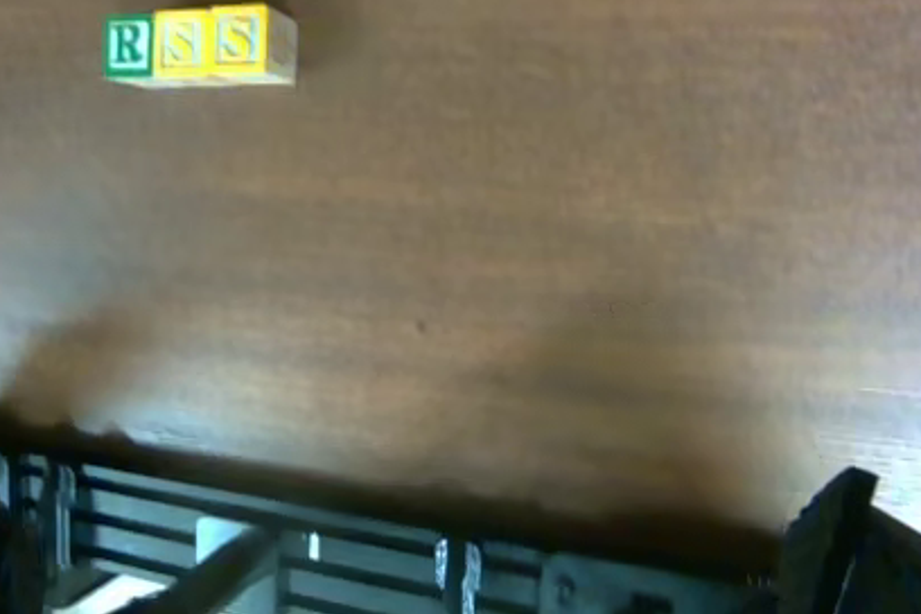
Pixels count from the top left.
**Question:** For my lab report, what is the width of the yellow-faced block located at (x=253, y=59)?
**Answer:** about 38 mm

